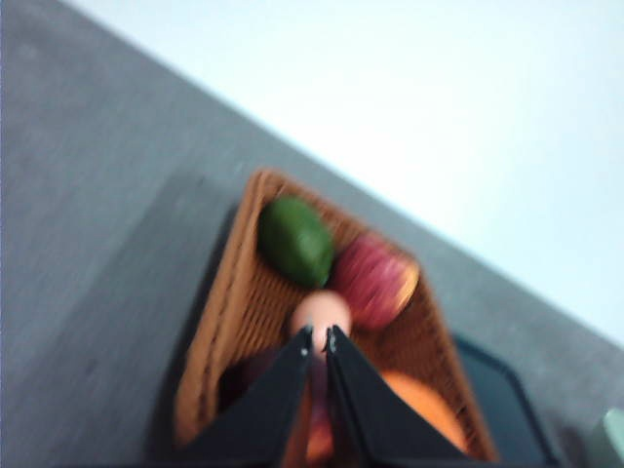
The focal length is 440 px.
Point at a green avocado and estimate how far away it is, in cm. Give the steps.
Pixel: (295, 243)
Opposite edges: (273, 266), (320, 219)
Size in the image = √((320 − 273)² + (266 − 219)²) = 66 px
Physical size ≈ 5.6 cm
Depth = focal length × physical size ÷ size in the image = 440 × 5.6 ÷ 66 = 37.3 cm
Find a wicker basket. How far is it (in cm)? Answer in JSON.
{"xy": [252, 299], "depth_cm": 33.9}
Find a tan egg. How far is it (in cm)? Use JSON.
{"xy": [324, 309], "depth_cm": 31.6}
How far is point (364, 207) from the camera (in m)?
0.699
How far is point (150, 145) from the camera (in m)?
0.454
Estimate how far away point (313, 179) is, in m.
0.662
